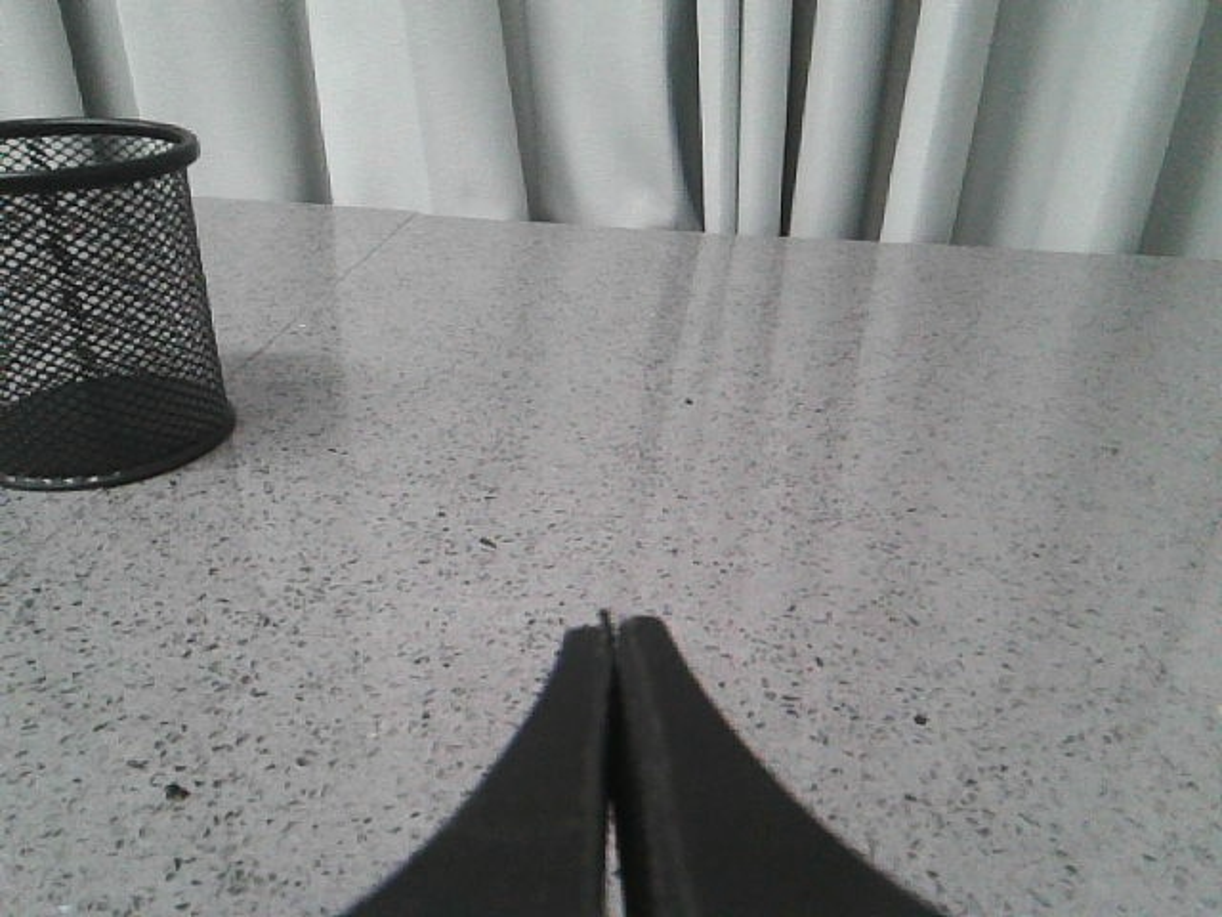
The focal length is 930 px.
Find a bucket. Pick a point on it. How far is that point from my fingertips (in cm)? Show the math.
Where the fingertips would meet: at (623, 692), depth: about 11.7 cm
Bucket: at (96, 306), depth: about 27.0 cm
Ahead = object depth - fingertip depth = 27.0 - 11.7 = 15.3 cm
Right of the fingertips: about -15.0 cm
Down from the fingertips: about -7.0 cm
Distance = sqrt(ahead^2 + right^2 + down^2) = sqrt(15.3^2 + (-15.0)^2 + (-7.0)^2) = 22.5 cm
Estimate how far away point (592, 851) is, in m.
0.068
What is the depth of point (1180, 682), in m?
0.230
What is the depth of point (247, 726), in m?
0.206
